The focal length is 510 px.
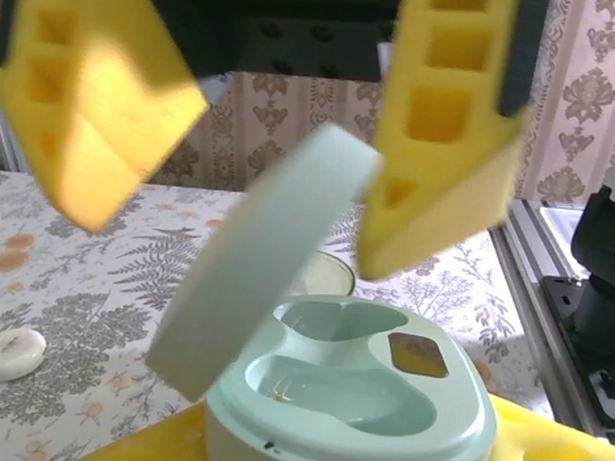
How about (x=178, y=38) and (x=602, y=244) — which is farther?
(x=602, y=244)

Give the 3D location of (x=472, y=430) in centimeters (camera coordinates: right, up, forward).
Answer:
(2.0, -2.4, 6.0)

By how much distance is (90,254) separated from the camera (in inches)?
22.50

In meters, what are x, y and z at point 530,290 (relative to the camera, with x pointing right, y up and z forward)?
(0.240, -0.065, 0.533)

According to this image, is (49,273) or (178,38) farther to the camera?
(49,273)

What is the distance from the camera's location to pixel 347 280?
0.39 m

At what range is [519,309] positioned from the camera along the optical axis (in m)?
0.51

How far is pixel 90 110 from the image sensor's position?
11.2 centimetres

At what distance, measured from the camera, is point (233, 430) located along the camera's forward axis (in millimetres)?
62

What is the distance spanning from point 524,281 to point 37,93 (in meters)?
0.53

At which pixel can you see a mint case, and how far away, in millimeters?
(352,441), 57 millimeters

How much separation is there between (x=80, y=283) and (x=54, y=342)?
8.7 cm

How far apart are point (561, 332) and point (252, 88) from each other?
48.8cm

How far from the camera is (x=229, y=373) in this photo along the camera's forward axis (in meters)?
0.07

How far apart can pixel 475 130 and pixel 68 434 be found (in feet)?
1.25

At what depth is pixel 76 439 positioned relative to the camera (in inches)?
14.39

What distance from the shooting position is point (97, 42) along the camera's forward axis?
0.367 feet

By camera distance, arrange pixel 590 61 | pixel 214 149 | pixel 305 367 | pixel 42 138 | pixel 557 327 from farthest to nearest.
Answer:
1. pixel 214 149
2. pixel 590 61
3. pixel 557 327
4. pixel 42 138
5. pixel 305 367
